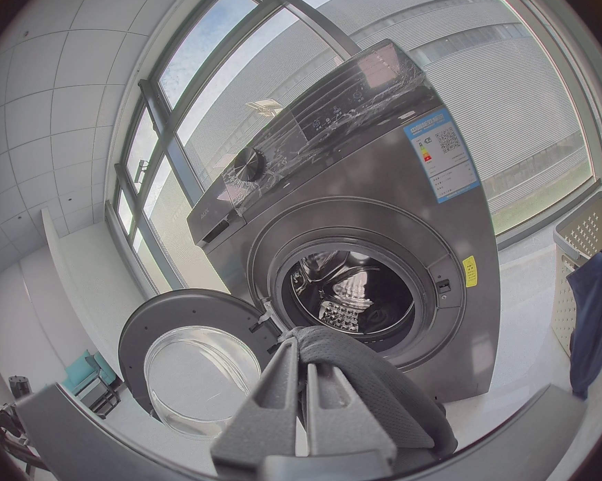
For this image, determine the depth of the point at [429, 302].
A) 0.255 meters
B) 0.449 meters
A)

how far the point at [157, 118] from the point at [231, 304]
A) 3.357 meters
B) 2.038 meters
B)

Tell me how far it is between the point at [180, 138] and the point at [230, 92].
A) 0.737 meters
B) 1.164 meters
A)

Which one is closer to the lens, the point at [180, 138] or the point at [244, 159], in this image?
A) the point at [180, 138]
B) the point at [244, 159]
B)

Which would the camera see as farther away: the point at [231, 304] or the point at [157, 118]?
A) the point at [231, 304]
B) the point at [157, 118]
B)

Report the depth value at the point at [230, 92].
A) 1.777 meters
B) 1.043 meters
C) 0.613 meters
B)

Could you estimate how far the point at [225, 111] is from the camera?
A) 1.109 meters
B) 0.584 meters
A)

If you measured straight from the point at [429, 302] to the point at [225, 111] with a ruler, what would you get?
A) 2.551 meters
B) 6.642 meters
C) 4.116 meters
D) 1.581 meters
D)

